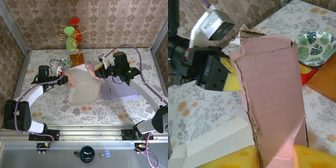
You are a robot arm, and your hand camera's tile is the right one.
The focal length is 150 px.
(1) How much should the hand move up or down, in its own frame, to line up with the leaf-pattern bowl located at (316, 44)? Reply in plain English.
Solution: Target offset 1.2 cm up.
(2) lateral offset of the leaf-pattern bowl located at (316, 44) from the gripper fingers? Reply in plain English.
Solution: Roughly 13.2 cm right for the leaf-pattern bowl located at (316, 44).
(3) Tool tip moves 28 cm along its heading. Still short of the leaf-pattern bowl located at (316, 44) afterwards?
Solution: Yes.
